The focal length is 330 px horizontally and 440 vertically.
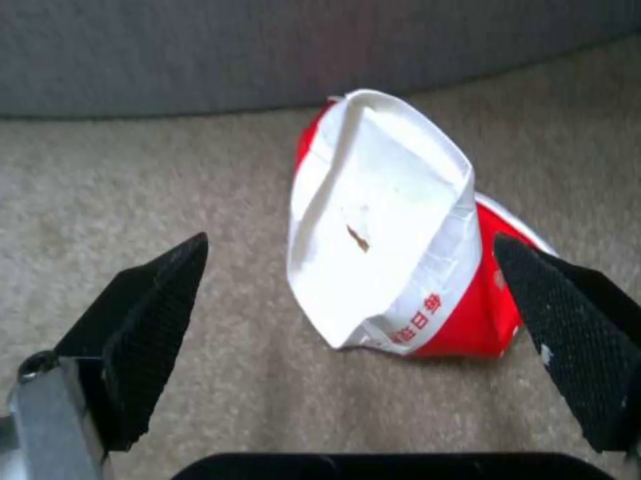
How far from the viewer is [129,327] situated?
0.07 meters

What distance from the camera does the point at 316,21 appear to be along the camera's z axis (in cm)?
18.4

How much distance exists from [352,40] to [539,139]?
6.21 inches

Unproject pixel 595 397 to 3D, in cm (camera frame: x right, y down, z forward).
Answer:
(6.5, 2.9, 7.6)

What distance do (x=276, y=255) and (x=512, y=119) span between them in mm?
197

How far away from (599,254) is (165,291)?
257 mm

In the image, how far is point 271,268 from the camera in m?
0.20

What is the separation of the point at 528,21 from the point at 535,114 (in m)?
0.06

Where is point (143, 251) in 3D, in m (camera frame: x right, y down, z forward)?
(-0.107, 0.006, 0.195)

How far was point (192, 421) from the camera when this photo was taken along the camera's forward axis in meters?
0.16

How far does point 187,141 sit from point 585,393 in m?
0.23

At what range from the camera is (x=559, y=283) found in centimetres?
8.7

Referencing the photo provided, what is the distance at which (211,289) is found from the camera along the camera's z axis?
19.1 cm

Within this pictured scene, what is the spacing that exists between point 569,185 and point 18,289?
1.168 feet

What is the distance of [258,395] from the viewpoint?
0.17 m

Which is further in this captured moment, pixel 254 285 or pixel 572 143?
pixel 572 143

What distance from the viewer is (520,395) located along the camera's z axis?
0.18m

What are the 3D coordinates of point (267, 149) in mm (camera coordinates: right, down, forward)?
(-38, -47, 229)

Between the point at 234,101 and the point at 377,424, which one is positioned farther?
the point at 234,101

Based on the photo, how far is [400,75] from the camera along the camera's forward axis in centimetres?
22.6

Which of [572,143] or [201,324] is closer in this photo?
[201,324]
